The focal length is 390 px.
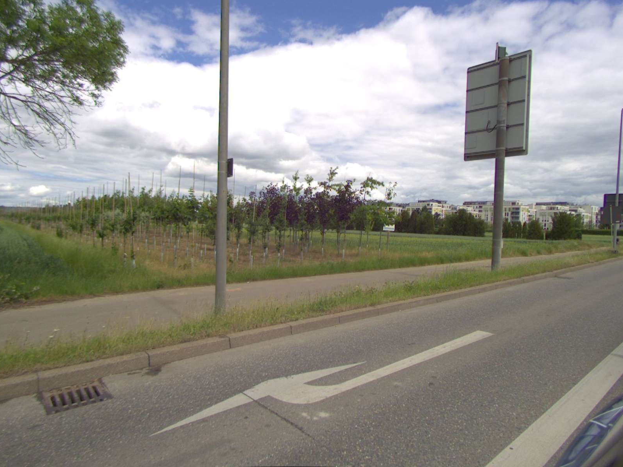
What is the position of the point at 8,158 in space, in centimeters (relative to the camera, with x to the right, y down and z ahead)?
(-698, -165, 853)

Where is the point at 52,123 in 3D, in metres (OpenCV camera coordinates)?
(-5.97, -2.44, 8.60)

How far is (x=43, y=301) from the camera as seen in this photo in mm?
8817

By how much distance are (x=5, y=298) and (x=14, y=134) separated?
5.23m

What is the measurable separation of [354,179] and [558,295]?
776 inches

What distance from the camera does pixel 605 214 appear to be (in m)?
24.5

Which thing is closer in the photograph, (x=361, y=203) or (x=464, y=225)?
(x=361, y=203)

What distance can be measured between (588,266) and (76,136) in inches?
750

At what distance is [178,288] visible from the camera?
11.5m

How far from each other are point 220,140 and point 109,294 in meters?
6.37

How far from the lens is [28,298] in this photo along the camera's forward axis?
350 inches

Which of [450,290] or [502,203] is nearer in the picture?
[450,290]

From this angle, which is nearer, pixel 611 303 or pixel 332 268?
pixel 611 303

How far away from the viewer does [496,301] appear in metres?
8.35

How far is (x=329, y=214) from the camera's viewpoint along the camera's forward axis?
1025 inches

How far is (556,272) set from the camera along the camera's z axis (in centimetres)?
1357

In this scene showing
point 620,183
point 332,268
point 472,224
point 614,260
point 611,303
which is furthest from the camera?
point 472,224

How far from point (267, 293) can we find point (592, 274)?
11.1 meters

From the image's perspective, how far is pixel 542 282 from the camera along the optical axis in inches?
448

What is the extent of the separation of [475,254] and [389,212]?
22.9ft

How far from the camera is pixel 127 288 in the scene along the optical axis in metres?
10.8

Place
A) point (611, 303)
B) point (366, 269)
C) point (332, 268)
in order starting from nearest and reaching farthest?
point (611, 303) → point (332, 268) → point (366, 269)

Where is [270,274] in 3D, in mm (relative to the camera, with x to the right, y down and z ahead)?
(-1559, 1509, 14541)
